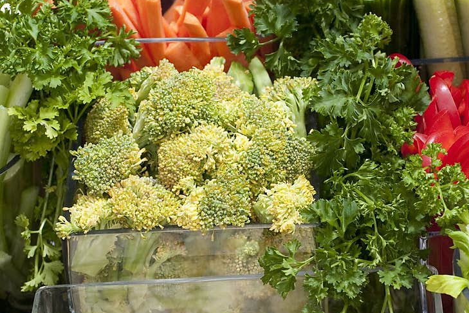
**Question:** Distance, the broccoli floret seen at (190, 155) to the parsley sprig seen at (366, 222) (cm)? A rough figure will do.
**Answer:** Estimated: 11 centimetres.

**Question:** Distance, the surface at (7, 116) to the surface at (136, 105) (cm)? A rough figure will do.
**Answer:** Estimated: 7 centimetres.

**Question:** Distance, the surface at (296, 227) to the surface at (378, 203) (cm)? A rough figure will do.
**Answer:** Estimated: 5 centimetres.

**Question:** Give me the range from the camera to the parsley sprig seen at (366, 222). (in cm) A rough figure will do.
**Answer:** 68 centimetres, roughly.

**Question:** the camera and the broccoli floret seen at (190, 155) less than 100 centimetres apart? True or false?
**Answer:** true

